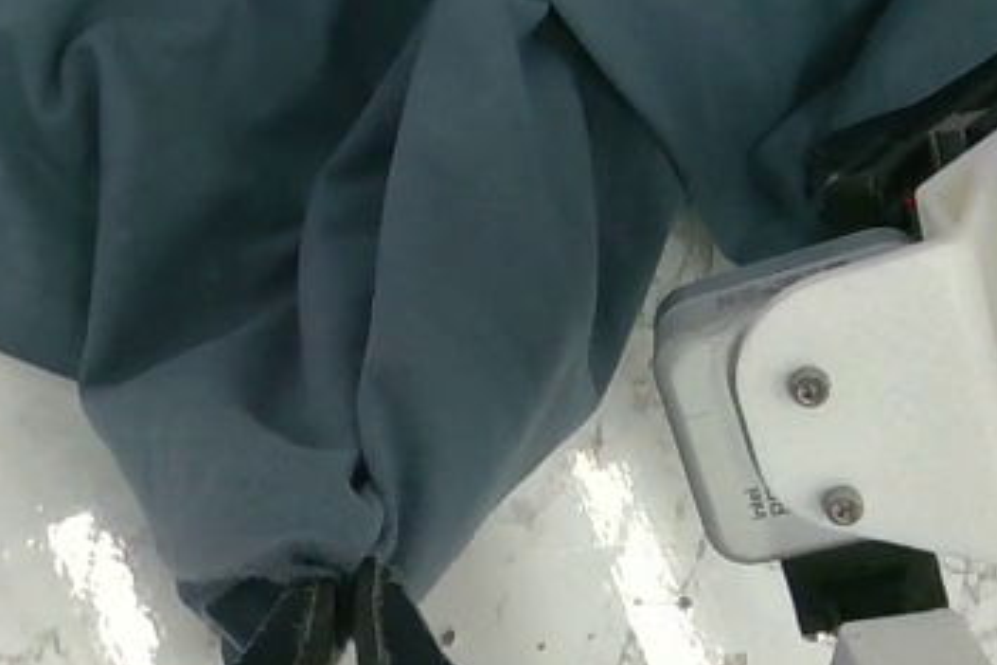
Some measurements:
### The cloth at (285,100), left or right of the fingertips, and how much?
1.6 cm to the left

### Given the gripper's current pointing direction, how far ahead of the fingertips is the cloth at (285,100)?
17.5 cm

